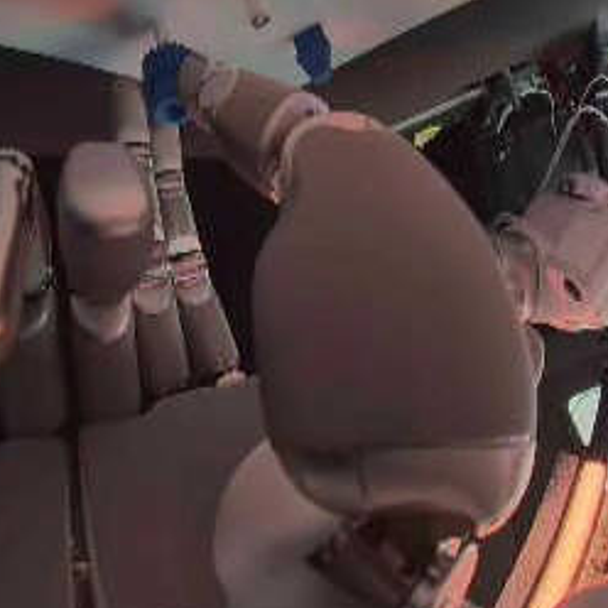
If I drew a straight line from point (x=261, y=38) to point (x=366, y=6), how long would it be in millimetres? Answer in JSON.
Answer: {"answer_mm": 65}
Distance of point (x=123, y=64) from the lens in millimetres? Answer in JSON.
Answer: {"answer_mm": 123}
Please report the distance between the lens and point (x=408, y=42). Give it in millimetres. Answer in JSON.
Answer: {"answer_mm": 235}
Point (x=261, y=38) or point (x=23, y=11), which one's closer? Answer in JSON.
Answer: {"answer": "point (x=23, y=11)"}
